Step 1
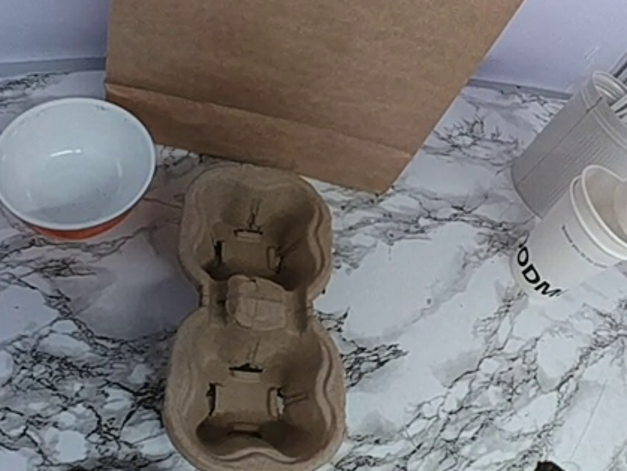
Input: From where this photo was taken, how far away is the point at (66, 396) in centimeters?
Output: 28.6 centimetres
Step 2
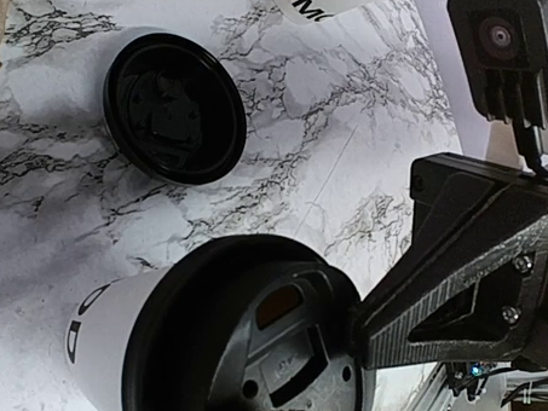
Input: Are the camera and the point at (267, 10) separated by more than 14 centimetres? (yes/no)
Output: yes
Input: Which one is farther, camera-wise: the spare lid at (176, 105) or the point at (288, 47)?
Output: the point at (288, 47)
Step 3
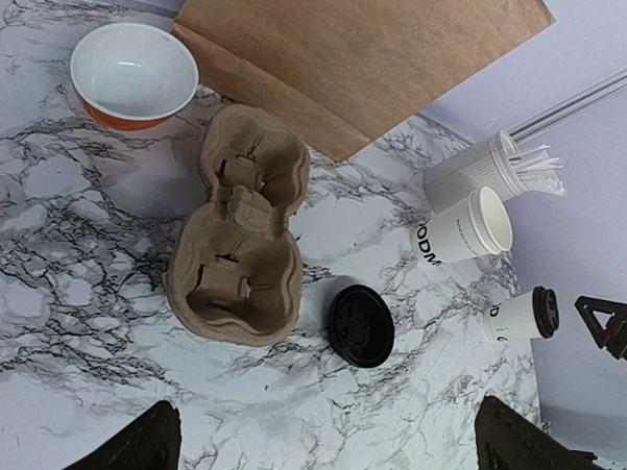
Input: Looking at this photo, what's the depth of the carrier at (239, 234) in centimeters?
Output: 28.0 centimetres
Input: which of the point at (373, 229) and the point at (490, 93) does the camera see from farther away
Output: the point at (490, 93)
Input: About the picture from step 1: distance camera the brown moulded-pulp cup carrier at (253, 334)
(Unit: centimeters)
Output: 30.6 centimetres
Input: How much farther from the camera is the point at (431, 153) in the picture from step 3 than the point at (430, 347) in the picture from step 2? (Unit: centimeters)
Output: 50.8 centimetres
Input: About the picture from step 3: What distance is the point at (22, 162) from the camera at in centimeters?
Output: 22.1 centimetres
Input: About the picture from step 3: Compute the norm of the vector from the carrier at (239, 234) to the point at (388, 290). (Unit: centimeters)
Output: 22.5 centimetres
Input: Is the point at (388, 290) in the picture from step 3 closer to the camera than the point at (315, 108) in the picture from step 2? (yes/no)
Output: no
